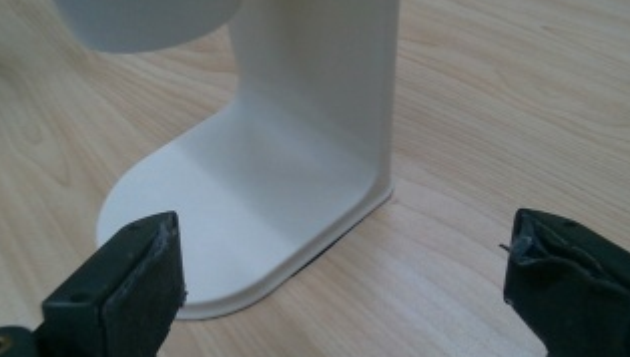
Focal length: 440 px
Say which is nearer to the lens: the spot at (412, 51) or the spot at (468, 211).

the spot at (468, 211)

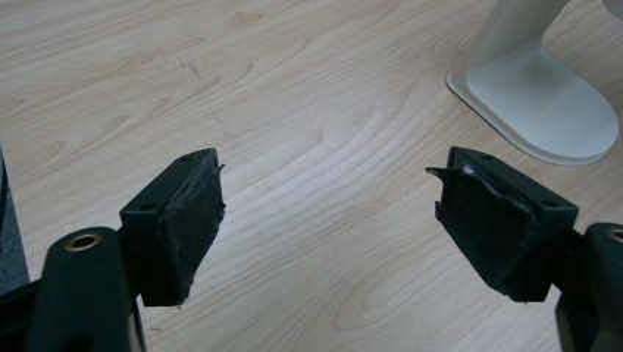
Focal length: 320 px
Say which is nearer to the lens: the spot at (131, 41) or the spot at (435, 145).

the spot at (435, 145)

